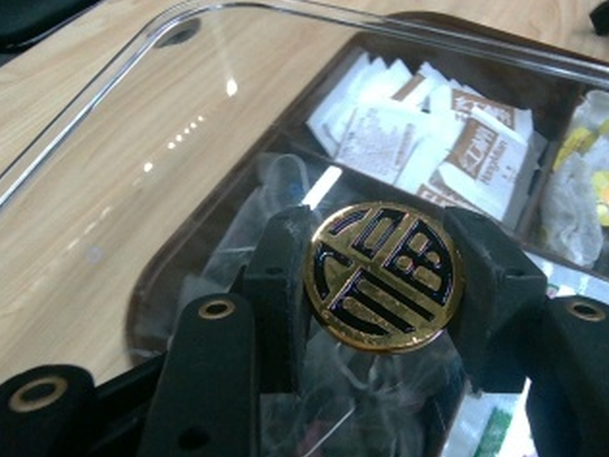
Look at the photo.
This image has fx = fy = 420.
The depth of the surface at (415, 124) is 24 cm.
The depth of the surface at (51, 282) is 24 cm.
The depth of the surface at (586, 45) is 32 cm.
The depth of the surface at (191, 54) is 34 cm.
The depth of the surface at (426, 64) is 27 cm.
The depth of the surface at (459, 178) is 21 cm.
